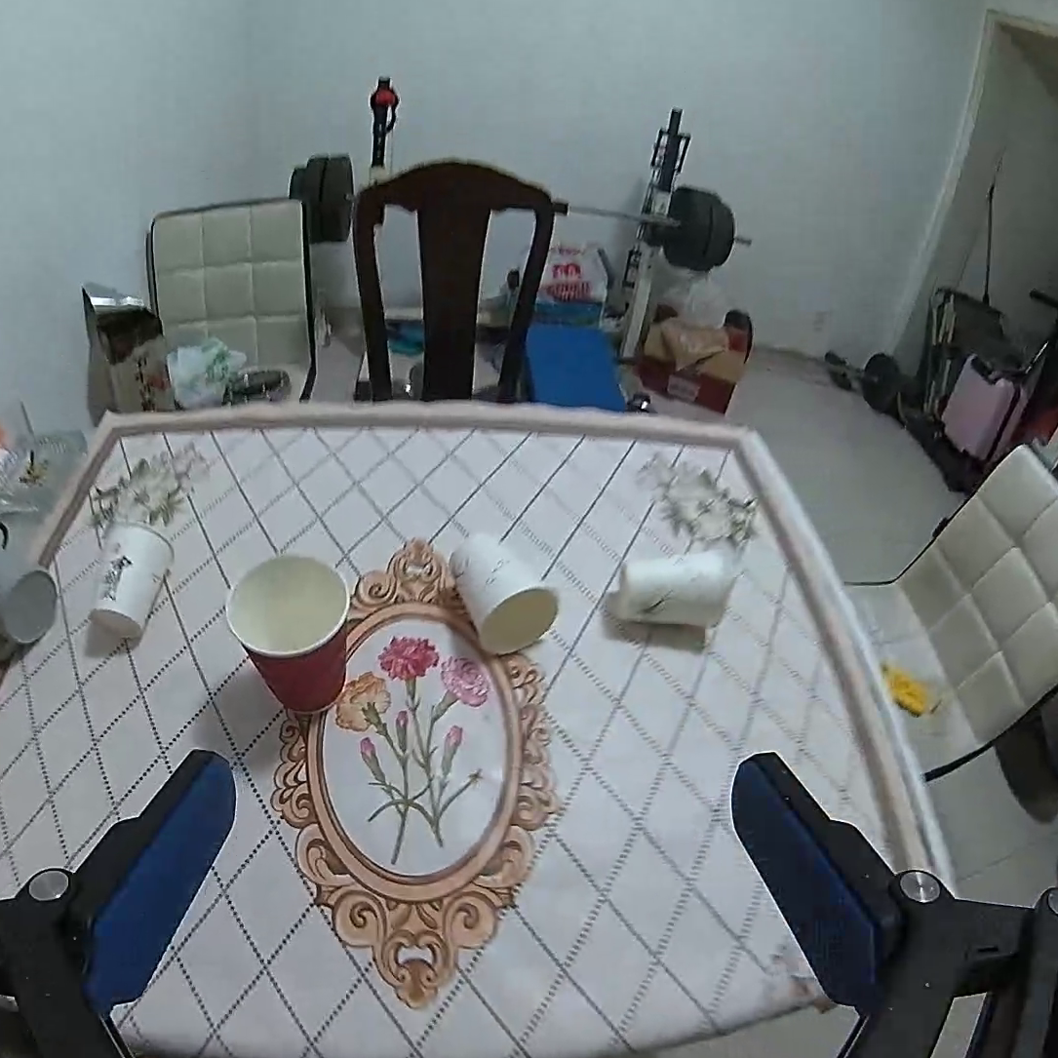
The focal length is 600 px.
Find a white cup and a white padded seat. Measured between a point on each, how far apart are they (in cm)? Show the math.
White cup: at (511, 606), depth ≈ 48.2 cm
White padded seat: at (987, 593), depth ≈ 81.5 cm
Gap in the image plane ≈ 90.2 cm
Depth gap = 81.5 - 48.2 = 33.3 cm
Straight-line distance = √(gap in the image plane² + depth gap²) = √(90.2² + 33.3²) = 96.2 cm
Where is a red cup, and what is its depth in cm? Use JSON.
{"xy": [289, 606], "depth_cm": 41.1}
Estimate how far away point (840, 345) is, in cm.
250.4
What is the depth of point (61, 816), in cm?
37.7
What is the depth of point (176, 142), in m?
1.115
